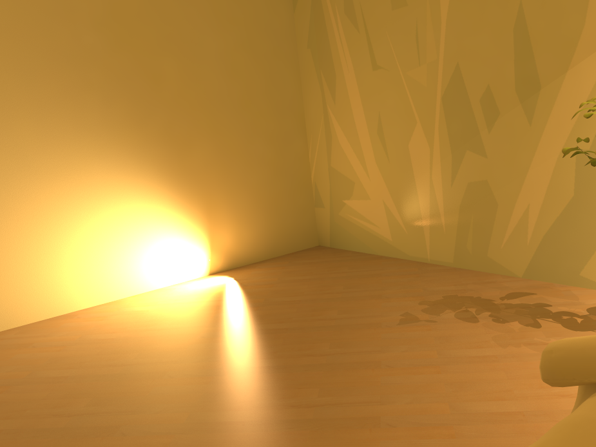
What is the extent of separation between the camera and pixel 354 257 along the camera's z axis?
11.9 ft

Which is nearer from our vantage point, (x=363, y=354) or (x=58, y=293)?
(x=363, y=354)

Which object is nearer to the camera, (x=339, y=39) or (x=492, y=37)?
(x=492, y=37)

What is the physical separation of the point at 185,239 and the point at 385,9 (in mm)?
1758

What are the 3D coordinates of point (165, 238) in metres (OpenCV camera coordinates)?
(-0.78, 0.09, 3.39)

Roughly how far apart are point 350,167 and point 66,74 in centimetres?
172

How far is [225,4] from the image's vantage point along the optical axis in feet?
11.6

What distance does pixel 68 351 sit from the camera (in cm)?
250

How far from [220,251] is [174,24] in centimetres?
138

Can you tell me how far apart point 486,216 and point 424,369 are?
123cm

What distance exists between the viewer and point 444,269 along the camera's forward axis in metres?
3.10

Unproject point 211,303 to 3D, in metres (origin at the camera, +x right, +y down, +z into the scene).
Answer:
(-0.45, 0.42, 2.96)

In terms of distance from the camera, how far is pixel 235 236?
367 cm

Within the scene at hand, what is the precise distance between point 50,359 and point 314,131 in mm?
2208

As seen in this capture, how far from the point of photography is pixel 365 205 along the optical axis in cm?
361

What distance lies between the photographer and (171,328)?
264 centimetres

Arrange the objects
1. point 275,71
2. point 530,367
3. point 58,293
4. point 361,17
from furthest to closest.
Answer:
point 275,71
point 361,17
point 58,293
point 530,367

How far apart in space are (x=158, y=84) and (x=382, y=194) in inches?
57.5

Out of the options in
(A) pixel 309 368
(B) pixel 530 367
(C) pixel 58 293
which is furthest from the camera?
(C) pixel 58 293

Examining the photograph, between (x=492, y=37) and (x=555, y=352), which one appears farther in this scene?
(x=492, y=37)

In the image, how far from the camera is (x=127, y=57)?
10.5ft

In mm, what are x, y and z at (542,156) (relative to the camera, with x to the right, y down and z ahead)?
(1116, -304, 2585)

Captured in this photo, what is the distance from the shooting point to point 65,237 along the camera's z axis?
3.06 metres
